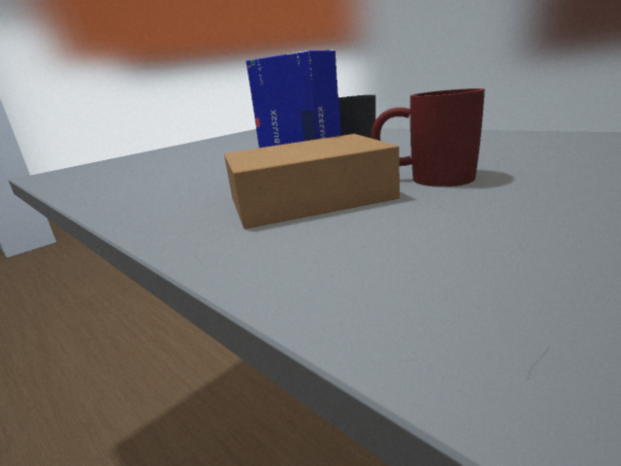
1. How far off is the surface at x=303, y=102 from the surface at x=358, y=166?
approximately 135 mm
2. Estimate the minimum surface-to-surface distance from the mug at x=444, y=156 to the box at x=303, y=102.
approximately 61 mm
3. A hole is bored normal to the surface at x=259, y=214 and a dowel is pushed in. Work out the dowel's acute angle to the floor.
approximately 0 degrees
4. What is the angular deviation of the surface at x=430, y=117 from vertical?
approximately 1 degree
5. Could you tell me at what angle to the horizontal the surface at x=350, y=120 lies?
approximately 86 degrees
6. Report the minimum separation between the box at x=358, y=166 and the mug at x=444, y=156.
approximately 6 mm
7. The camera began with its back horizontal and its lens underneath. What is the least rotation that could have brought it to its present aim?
approximately 68 degrees
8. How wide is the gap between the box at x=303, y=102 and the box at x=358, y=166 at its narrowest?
approximately 5 mm
